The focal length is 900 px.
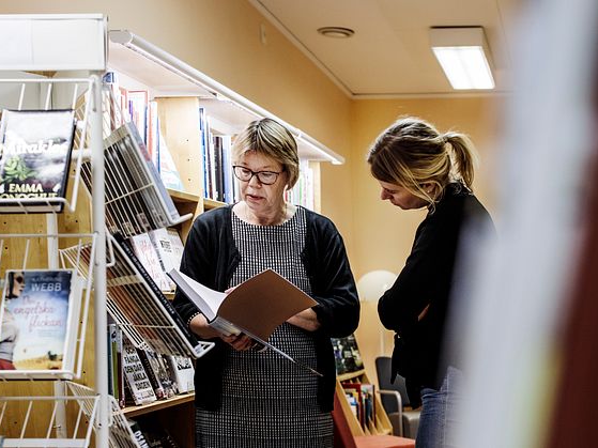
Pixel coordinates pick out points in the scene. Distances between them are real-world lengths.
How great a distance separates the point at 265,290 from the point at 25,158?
0.71 metres

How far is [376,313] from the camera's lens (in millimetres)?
7183

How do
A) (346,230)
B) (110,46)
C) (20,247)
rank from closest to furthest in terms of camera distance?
(20,247), (110,46), (346,230)

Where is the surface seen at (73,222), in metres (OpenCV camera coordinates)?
(-0.51, 0.00, 2.05)

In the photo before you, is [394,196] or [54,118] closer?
[54,118]

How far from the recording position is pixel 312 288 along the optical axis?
91.5 inches

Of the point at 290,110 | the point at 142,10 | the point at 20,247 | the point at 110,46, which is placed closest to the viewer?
the point at 20,247

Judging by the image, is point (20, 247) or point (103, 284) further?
point (20, 247)

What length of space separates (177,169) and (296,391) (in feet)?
4.01

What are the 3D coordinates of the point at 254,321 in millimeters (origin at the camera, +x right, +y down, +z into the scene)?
(-102, 220, 2039)

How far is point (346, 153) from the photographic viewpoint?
23.6 feet

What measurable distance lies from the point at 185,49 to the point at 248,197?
66.3 inches

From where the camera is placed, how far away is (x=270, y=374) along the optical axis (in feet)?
7.33

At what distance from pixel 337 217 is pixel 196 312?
4625mm

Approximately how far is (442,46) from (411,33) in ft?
0.69

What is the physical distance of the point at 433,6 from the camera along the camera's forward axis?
5.10 m

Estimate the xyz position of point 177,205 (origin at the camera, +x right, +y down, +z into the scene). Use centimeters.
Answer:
(-43, -6, 319)

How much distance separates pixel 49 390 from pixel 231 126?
2138mm

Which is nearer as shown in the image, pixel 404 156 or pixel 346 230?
pixel 404 156

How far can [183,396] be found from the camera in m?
2.90

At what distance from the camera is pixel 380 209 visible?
7.40m

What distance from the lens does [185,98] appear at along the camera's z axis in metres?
3.23

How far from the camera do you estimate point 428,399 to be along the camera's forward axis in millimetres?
2037
